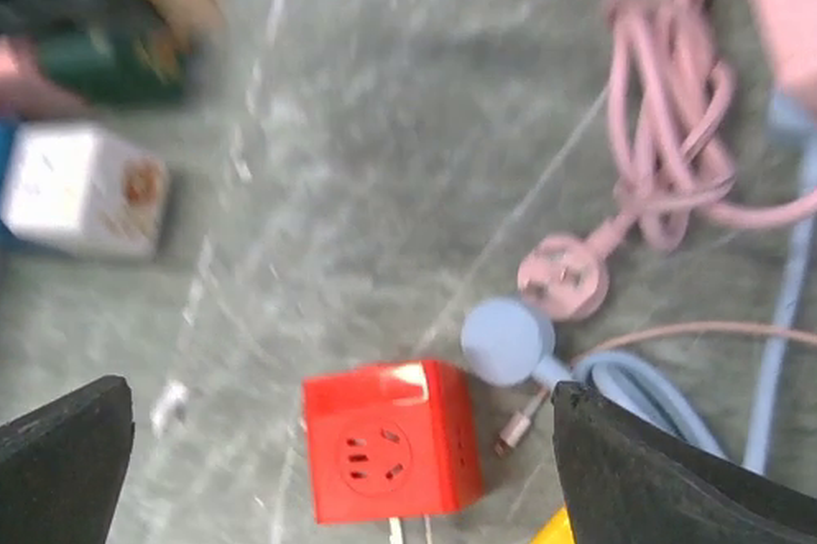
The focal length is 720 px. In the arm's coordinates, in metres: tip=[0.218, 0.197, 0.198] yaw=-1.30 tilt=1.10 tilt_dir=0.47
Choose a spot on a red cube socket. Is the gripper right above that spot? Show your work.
Red cube socket: at (390, 414)
Where the gripper would land: (507, 419)
Gap right in the image ≈ -0.035 m
Gap up in the image ≈ 0.000 m
Image right, in the arm's axes = (cos(yaw), sin(yaw)) = (cos(-1.30), sin(-1.30)) = (0.267, -0.964)
Image up, in the arm's axes = (-sin(yaw), cos(yaw)) = (0.964, 0.267)
Move = gap right × image right + gap up × image up = -0.035 × (0.267, -0.964) + 0.000 × (0.964, 0.267) = (-0.009, 0.034) m
New position = tip + move = (0.218, 0.197) + (-0.009, 0.034) = (0.209, 0.231) m
Length of the move = √((-0.009)² + 0.034²) = 0.035 m
Lined up (within 0.02 m)? 0.035 ≥ 0.02, so no
